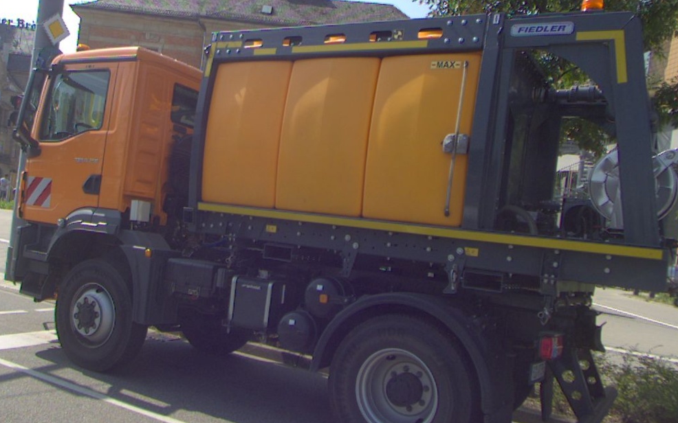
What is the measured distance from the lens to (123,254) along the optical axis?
267 inches

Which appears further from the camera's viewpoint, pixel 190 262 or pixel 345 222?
pixel 190 262

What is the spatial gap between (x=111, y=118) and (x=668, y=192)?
461 centimetres

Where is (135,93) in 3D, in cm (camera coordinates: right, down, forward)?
(-191, -107, 616)

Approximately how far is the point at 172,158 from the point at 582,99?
147 inches

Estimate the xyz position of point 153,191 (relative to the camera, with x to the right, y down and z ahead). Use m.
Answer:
(-1.80, -0.19, 6.43)

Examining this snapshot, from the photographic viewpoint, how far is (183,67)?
22.5 ft

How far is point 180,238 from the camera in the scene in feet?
22.7

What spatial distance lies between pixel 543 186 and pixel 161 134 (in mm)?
3644

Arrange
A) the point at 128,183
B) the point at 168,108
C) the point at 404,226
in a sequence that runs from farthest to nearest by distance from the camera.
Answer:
the point at 168,108, the point at 128,183, the point at 404,226

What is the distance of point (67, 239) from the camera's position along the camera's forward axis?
6.44 metres

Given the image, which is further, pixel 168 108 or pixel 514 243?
pixel 168 108

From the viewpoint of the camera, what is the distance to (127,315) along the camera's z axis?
590 cm

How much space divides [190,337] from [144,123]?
2.81 m

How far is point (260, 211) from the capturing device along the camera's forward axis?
5.33m

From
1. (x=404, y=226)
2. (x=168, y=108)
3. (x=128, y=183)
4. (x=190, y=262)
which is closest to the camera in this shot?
(x=404, y=226)

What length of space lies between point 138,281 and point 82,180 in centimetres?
126

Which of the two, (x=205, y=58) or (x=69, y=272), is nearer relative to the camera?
(x=205, y=58)

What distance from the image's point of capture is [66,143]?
21.0 ft

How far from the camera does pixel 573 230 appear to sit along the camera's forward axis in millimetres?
6464

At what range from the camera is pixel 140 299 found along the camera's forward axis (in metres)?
5.76

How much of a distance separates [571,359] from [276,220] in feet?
7.63

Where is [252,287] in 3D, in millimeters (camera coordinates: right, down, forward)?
(-722, 603, 5564)
